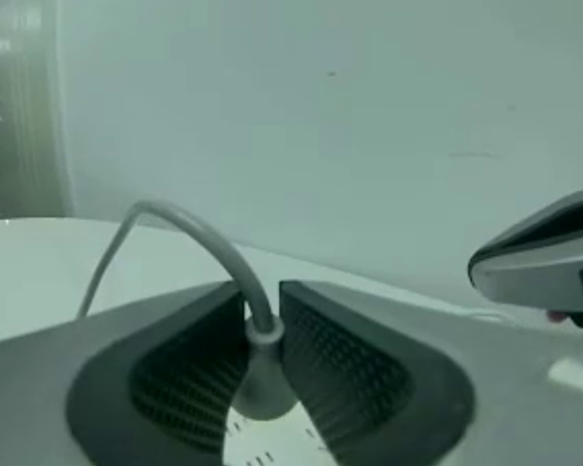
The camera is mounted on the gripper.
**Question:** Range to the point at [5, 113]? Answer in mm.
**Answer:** 834 mm.

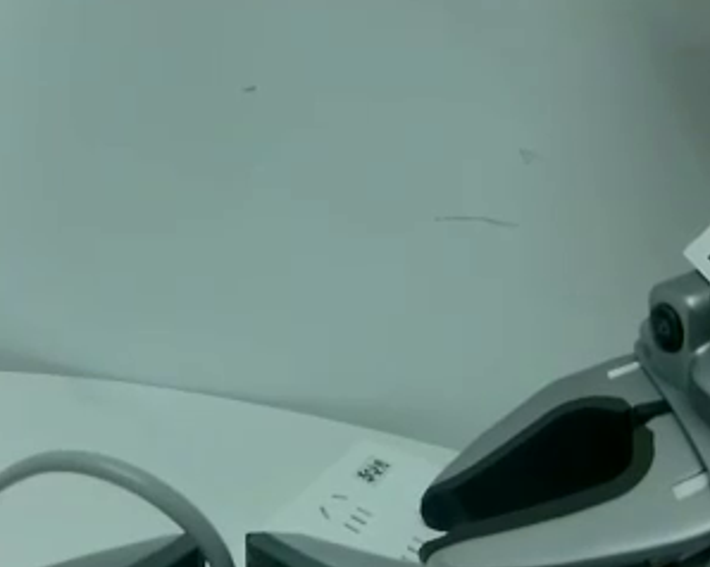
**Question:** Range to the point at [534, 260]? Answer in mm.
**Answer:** 277 mm.

